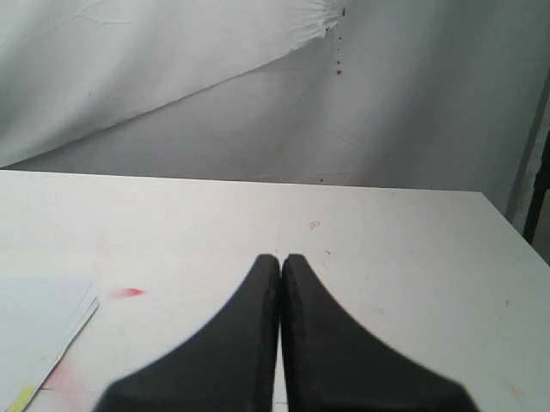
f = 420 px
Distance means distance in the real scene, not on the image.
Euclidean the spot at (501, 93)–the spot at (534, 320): 60.6 cm
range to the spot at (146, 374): 5.9 cm
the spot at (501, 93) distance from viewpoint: 88.4 cm
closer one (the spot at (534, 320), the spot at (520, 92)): the spot at (534, 320)
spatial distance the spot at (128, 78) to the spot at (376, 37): 51.0 cm
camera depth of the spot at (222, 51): 85.6 cm
